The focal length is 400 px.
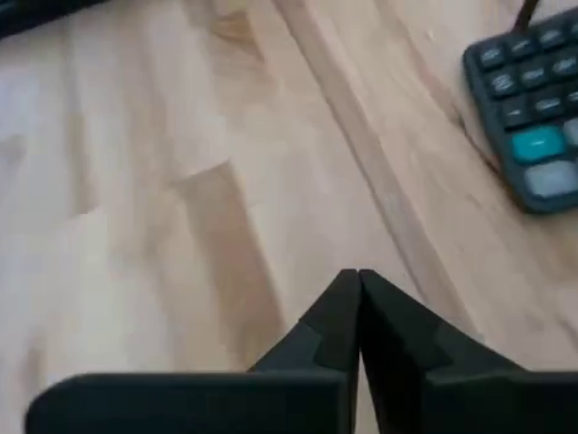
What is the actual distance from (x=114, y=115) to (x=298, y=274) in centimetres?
18.8

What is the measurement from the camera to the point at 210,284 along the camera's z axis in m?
0.217

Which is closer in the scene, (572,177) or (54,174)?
(572,177)

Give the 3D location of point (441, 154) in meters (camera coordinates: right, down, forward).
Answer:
(0.090, -0.036, 0.230)

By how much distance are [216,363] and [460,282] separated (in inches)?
4.86

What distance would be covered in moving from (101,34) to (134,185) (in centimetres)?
17.2

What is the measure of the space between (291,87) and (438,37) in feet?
0.364

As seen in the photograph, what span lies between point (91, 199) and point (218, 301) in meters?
0.115

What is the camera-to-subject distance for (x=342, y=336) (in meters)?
0.067

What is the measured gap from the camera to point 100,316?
0.722 feet

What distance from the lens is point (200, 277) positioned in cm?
22.0

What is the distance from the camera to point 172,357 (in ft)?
0.658

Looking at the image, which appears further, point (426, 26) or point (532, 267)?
point (426, 26)

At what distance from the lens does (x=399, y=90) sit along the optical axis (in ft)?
0.857

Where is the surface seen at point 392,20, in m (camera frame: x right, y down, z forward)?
(0.078, -0.148, 0.297)

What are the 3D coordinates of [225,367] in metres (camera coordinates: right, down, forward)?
(-0.029, 0.071, 0.193)

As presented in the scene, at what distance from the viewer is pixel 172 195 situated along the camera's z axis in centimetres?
25.1

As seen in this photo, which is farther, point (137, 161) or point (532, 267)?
point (137, 161)

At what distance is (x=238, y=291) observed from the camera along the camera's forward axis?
0.211 meters

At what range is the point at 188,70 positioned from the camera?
0.309 metres

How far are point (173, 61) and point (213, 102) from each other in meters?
0.061
